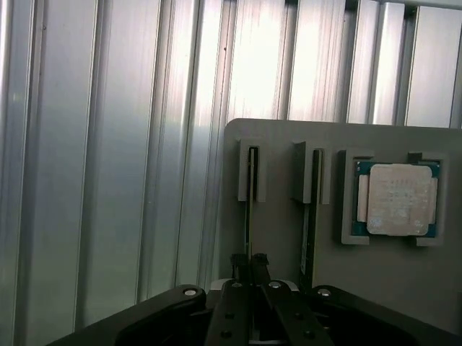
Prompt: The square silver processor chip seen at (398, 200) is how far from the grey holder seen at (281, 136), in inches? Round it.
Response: 3

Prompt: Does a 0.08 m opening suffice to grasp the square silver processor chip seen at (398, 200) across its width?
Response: Yes

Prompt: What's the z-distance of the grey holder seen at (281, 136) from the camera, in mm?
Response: 180

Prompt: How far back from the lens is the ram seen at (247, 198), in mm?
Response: 162

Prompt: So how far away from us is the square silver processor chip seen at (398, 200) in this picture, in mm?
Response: 170

